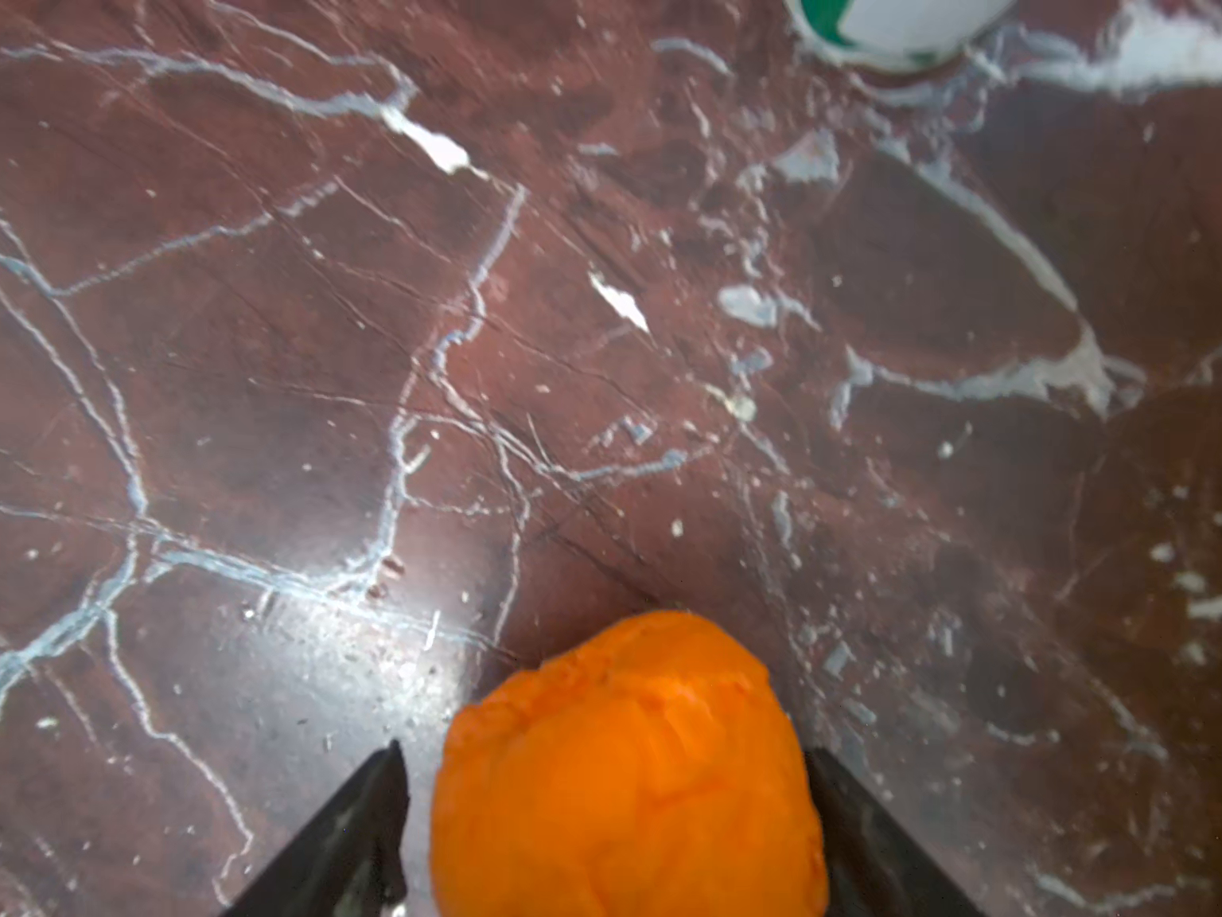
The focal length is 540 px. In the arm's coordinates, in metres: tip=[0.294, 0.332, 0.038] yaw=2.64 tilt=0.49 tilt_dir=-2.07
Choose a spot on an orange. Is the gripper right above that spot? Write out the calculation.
Orange: pixel (623, 821)
Spot straight below the gripper: (600, 776)
Offset right in the image ≈ 0.003 m
Offset up in the image ≈ 0.012 m (measured in the arm's xy plane; from this camera angle, the point appears below the landing spot)
Image right, in the arm's axes = (cos(yaw), sin(yaw)) = (cos(2.64), sin(2.64)) = (-0.877, 0.481)
Image up, in the arm's axes = (-sin(yaw), cos(yaw)) = (-0.481, -0.877)
Move = offset right × image right + offset up × image up = 0.003 × (-0.877, 0.481) + 0.012 × (-0.481, -0.877) = (-0.008, -0.009) m
Goal = tip + move = (0.294, 0.332) + (-0.008, -0.009) = (0.286, 0.323) m
Distance to move = √((-0.008)² + (-0.009)²) = 0.012 m
Lined up (within 0.02 m)? 0.012 < 0.02, so yes
